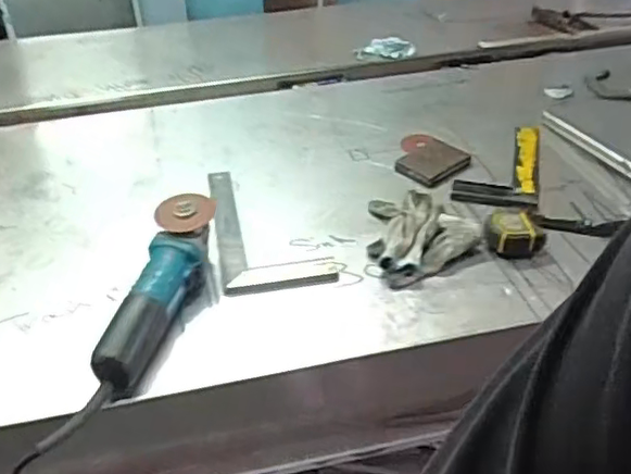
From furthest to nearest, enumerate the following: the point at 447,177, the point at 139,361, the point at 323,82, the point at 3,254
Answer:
the point at 323,82
the point at 447,177
the point at 3,254
the point at 139,361

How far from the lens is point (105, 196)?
1.03 metres

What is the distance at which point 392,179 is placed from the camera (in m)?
1.07

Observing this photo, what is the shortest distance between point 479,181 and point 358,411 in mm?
405

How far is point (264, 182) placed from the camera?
1060 mm

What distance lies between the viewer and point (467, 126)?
1173mm

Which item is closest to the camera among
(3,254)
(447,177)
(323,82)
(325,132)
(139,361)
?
(139,361)

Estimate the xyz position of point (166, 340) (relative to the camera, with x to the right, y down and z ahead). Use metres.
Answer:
(-0.179, 0.124, 0.800)

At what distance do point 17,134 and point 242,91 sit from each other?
42.5cm

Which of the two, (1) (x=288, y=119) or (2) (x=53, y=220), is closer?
(2) (x=53, y=220)

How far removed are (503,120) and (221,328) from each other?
2.179 ft

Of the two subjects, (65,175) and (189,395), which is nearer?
(189,395)

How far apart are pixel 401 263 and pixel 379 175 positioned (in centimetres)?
24.8

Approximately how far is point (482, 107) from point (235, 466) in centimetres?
76.8

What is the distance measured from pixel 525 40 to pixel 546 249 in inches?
26.45

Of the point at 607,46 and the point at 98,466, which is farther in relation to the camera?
the point at 607,46

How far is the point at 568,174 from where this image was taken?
1046 mm

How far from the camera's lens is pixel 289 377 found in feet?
2.59

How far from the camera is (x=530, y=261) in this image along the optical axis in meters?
0.90

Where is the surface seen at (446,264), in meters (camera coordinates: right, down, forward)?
(0.171, 0.036, 0.889)

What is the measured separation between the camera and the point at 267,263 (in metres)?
0.90

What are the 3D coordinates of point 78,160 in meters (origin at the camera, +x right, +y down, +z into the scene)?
(-0.400, -0.129, 1.114)

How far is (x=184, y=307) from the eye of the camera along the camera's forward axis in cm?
84.2
